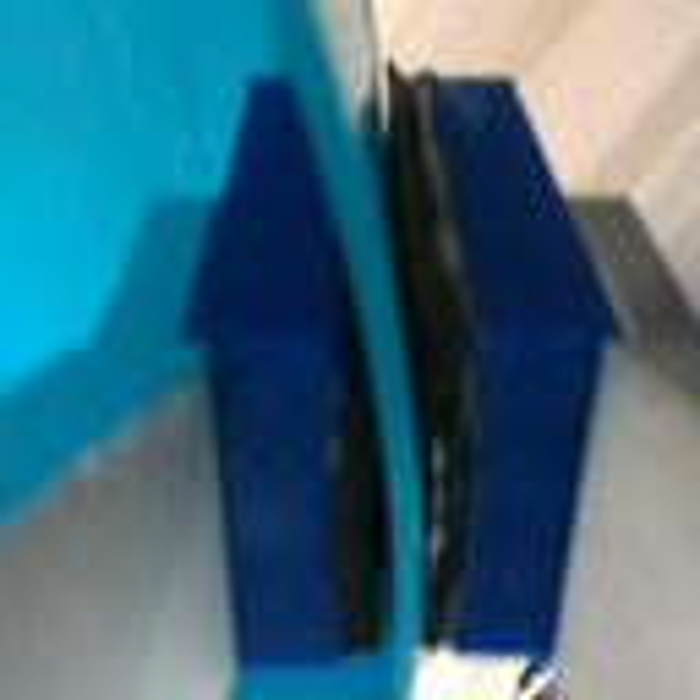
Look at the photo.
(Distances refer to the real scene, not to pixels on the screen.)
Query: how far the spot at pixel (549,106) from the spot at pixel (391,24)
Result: 11.1 centimeters
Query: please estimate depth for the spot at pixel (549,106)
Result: 42.1 centimeters
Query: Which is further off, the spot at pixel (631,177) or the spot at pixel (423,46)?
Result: the spot at pixel (631,177)
